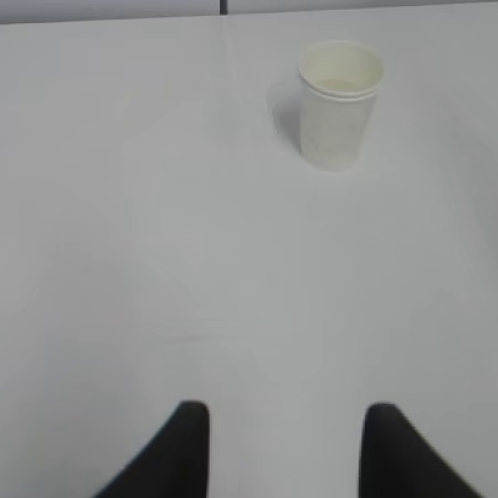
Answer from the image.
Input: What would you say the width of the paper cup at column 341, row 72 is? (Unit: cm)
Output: Maybe 5.5 centimeters.
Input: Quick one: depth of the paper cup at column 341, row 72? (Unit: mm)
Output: The paper cup at column 341, row 72 sits about 502 millimeters away.
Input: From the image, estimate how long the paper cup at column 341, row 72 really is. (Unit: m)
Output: close to 0.101 meters
